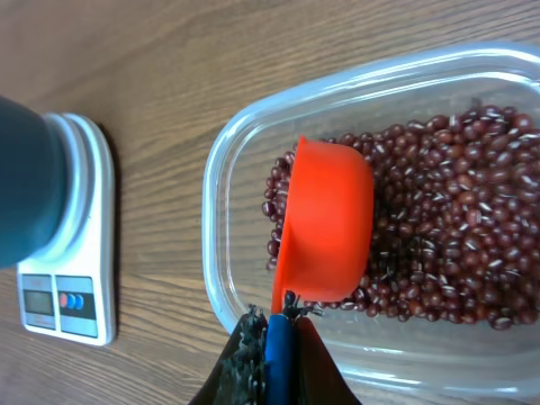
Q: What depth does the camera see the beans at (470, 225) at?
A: 5.9 inches
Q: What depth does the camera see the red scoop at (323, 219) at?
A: 5.0 inches
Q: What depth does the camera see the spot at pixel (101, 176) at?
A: 13.2 inches
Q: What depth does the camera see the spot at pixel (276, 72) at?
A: 10.1 inches
